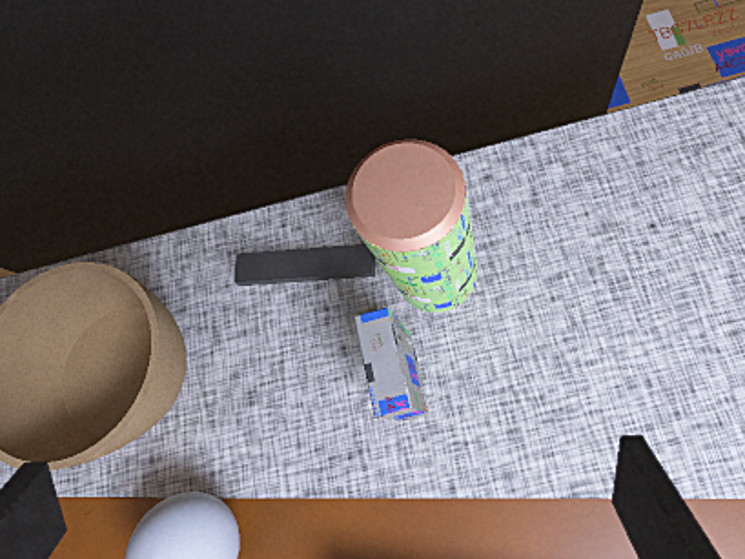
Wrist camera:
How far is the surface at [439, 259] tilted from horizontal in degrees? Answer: 90
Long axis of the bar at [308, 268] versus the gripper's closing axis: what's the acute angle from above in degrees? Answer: 0
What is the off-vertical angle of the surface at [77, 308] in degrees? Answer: 18
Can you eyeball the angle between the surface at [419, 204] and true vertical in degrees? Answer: 90
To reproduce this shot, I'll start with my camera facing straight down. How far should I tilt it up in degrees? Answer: 20
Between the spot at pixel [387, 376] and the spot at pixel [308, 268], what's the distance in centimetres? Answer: 12.3
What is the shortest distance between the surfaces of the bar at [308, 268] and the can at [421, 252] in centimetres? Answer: 1.5
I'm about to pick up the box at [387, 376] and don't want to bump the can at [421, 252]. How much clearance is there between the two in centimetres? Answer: 1.5
